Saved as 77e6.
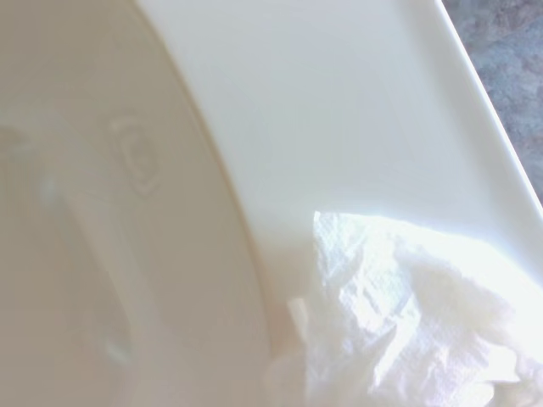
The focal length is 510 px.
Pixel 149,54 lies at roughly 0.215 m from the camera.
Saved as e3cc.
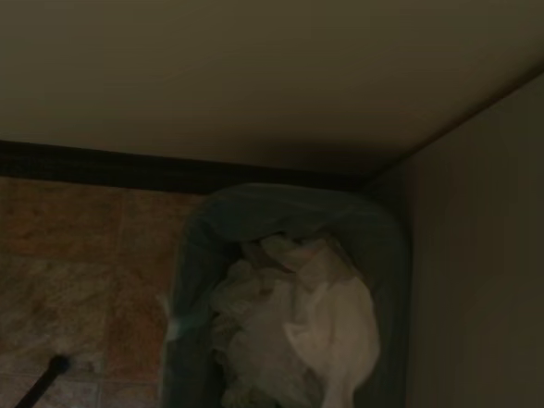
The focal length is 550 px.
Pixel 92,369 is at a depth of 1.104 m.
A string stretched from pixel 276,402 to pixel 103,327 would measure 0.446 m.
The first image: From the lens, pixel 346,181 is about 0.215 m away.
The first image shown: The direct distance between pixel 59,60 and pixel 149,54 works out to 0.037 m.
